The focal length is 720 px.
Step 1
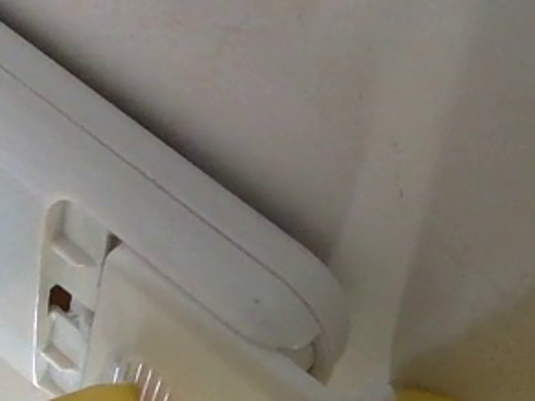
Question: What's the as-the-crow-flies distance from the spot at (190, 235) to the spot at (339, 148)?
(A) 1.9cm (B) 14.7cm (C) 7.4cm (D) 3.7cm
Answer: (A) 1.9cm

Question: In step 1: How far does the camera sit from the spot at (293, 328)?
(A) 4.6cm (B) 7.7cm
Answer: (B) 7.7cm

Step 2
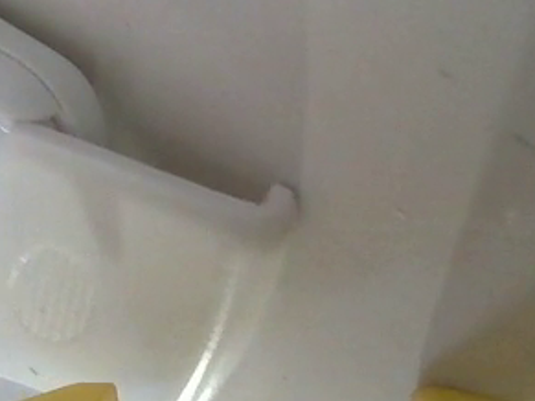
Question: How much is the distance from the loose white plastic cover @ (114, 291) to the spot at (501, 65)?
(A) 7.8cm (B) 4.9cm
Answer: (B) 4.9cm

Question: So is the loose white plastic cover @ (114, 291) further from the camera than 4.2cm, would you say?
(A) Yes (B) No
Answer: (A) Yes

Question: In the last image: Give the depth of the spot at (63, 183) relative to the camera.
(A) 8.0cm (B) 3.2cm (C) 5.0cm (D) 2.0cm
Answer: (A) 8.0cm

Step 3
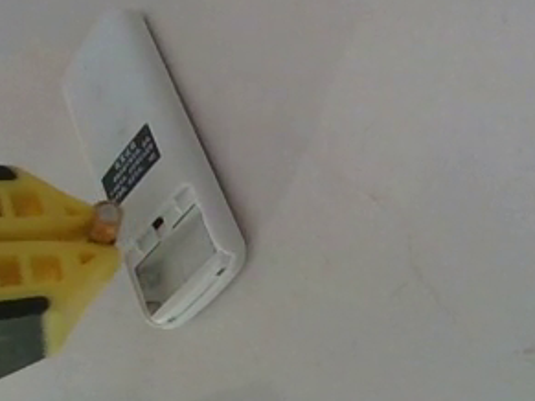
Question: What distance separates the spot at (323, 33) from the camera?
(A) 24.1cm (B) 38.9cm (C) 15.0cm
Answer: (A) 24.1cm

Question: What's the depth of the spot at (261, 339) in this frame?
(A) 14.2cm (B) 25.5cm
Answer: (B) 25.5cm

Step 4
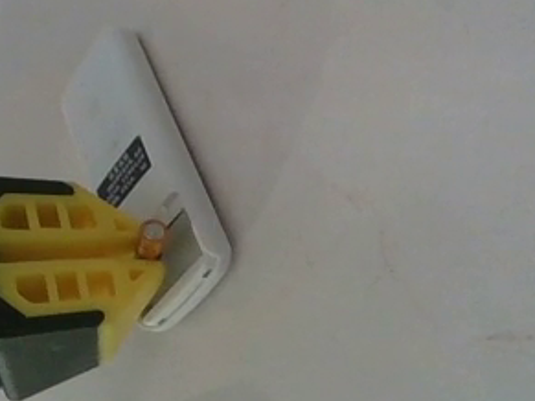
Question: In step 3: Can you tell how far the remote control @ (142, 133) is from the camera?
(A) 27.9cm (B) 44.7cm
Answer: (A) 27.9cm

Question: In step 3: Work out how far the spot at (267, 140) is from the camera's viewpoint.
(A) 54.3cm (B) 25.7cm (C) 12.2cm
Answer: (B) 25.7cm

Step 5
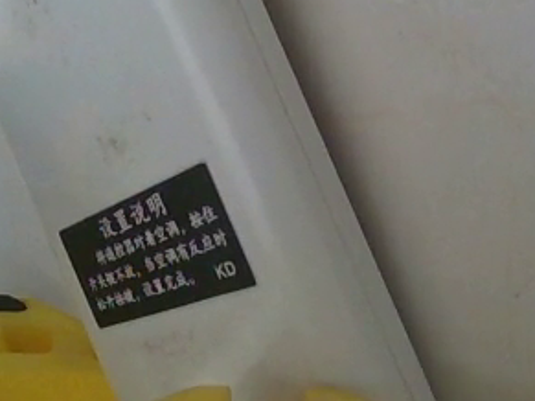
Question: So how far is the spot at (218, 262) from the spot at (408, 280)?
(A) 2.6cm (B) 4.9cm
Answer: (A) 2.6cm

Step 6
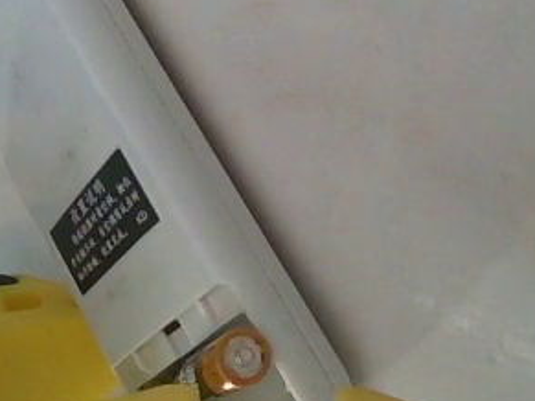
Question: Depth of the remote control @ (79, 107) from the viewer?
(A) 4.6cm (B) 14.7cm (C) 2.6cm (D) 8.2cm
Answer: (B) 14.7cm

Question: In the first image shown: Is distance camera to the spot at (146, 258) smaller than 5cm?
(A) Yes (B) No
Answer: (B) No

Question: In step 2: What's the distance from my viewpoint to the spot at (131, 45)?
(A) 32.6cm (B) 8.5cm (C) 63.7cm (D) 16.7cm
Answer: (B) 8.5cm

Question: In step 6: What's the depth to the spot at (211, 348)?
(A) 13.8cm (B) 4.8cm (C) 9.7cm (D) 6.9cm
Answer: (A) 13.8cm

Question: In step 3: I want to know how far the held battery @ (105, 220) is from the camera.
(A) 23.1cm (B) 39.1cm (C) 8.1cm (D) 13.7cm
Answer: (A) 23.1cm

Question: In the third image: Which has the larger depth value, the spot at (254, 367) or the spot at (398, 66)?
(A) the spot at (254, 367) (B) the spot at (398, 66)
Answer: (A) the spot at (254, 367)

